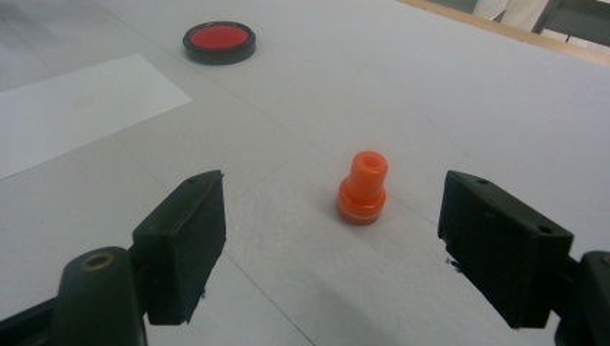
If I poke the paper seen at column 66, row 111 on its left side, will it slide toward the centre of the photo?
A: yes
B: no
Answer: A
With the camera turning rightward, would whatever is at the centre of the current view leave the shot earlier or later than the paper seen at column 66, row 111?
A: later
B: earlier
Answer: A
